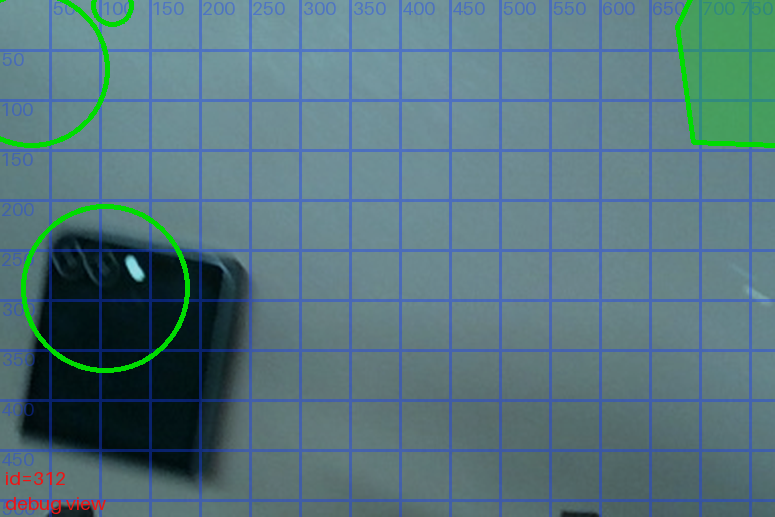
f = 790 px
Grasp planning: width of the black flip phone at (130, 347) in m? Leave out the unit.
0.078
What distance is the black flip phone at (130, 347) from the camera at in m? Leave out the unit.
0.290
